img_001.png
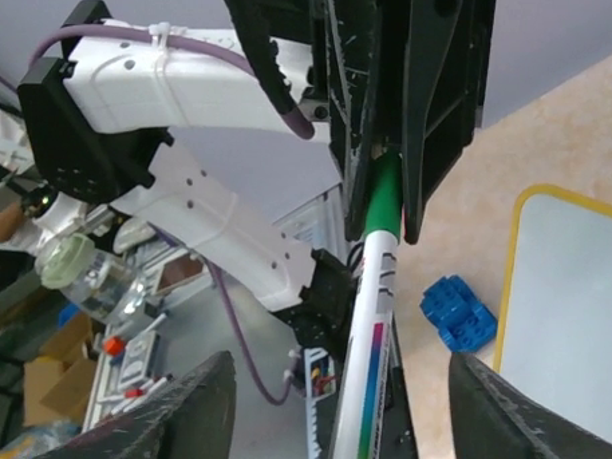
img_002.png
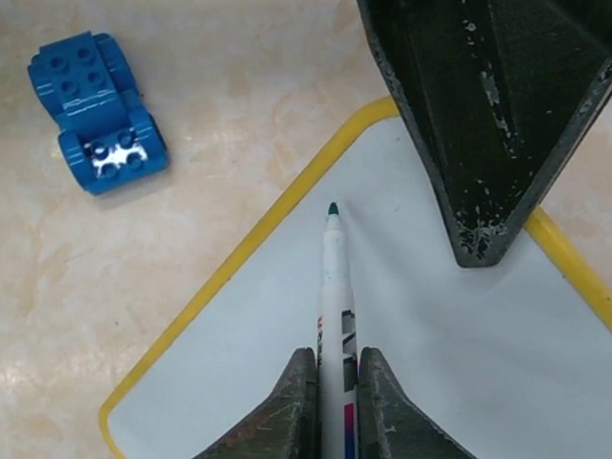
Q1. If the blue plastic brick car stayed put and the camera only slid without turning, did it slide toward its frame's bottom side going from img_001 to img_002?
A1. Yes

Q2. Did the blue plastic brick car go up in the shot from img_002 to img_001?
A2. No

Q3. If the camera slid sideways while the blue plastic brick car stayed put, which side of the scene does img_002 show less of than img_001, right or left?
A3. Left

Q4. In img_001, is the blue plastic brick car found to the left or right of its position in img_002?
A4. Right

